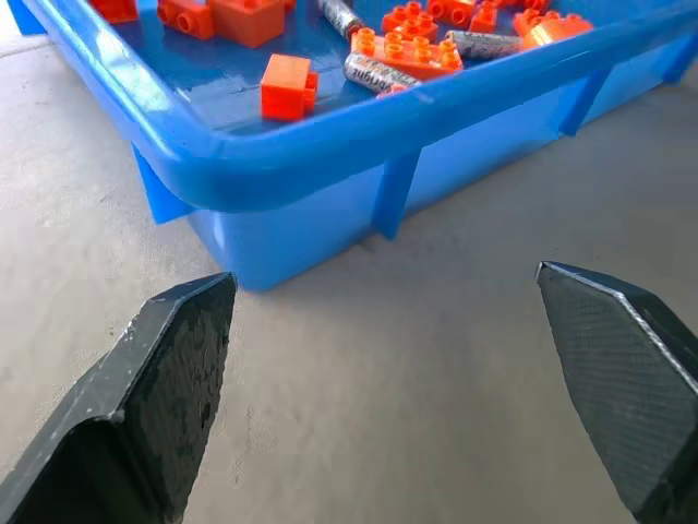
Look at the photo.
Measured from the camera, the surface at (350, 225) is 0.150m away.
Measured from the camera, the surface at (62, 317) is 0.129m away.
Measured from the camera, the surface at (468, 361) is 0.125m away.
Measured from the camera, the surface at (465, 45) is 0.245m away.
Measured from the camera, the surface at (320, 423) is 0.110m away.
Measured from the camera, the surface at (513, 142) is 0.189m away.
